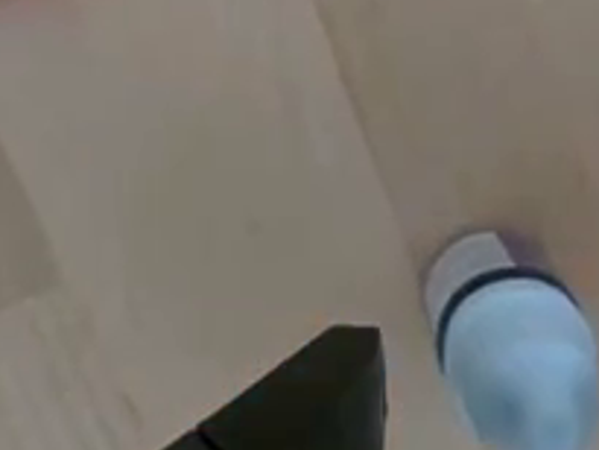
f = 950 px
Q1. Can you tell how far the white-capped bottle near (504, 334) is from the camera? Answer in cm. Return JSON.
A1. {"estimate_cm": 10.0}

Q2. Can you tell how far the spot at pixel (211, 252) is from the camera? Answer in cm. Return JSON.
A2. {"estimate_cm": 13.7}

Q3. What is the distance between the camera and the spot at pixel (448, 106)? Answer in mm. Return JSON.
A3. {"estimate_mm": 130}

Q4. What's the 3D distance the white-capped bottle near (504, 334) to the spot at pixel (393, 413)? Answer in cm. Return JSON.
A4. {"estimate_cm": 4.3}

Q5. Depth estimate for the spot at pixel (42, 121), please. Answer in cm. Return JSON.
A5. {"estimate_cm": 13.4}

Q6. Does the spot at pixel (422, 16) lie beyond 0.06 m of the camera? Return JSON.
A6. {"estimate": true}

